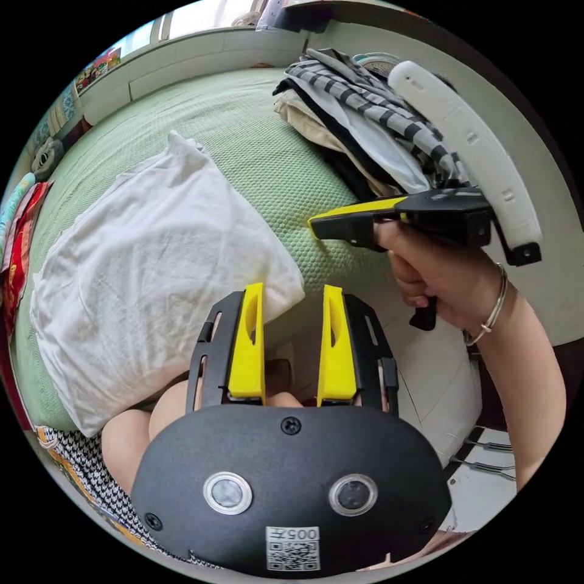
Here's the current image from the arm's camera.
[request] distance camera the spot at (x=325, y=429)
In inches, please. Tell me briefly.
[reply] The spot at (x=325, y=429) is at a depth of 2 inches.
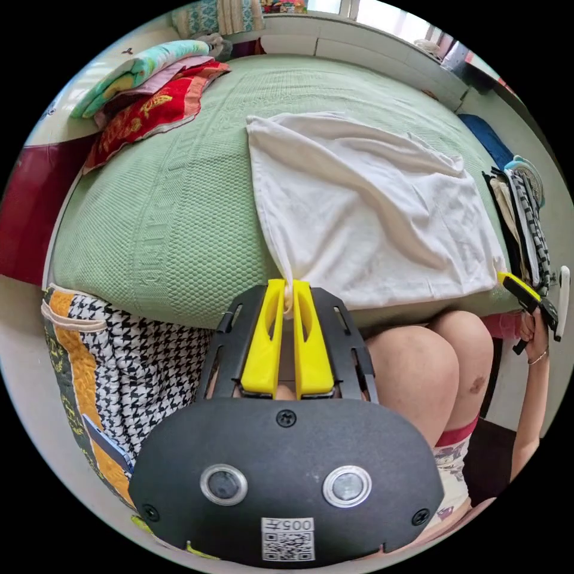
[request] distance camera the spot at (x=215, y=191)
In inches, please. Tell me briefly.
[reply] The spot at (x=215, y=191) is at a depth of 9 inches.
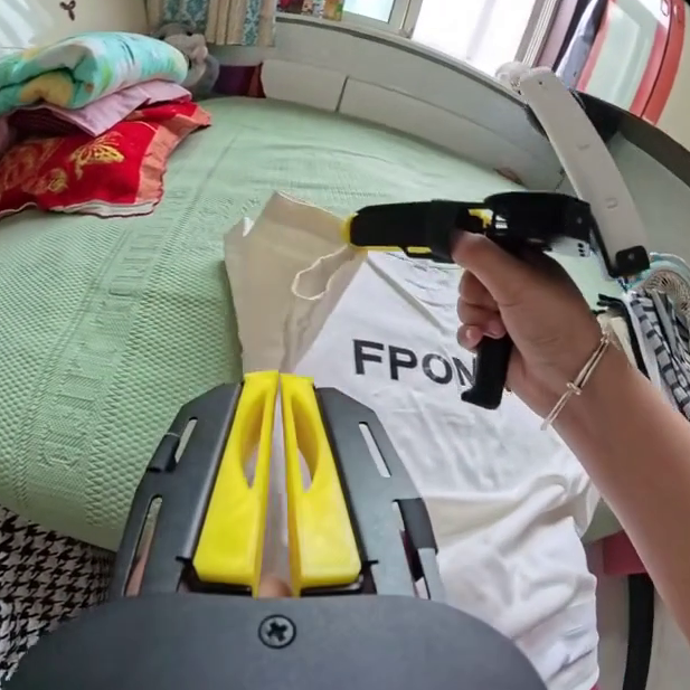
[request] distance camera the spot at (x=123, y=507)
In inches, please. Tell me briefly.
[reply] The spot at (x=123, y=507) is at a depth of 8 inches.
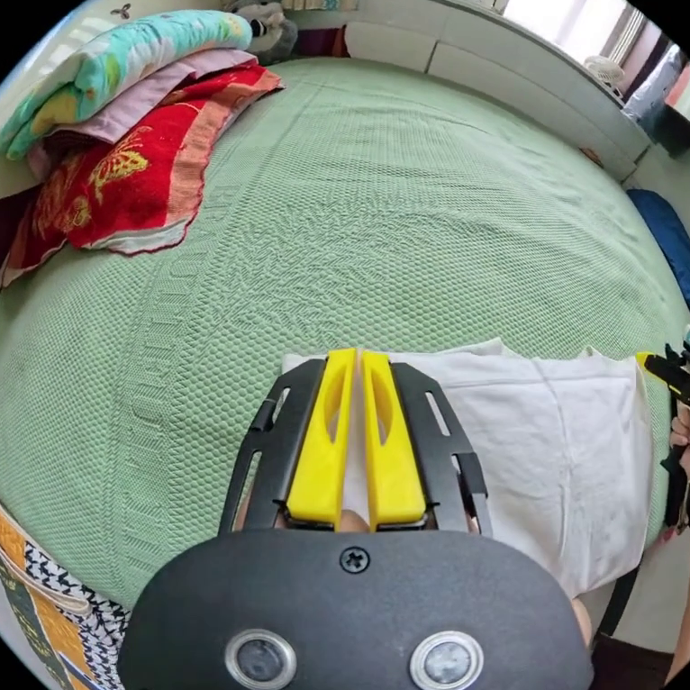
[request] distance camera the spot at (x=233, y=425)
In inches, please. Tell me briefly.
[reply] The spot at (x=233, y=425) is at a depth of 8 inches.
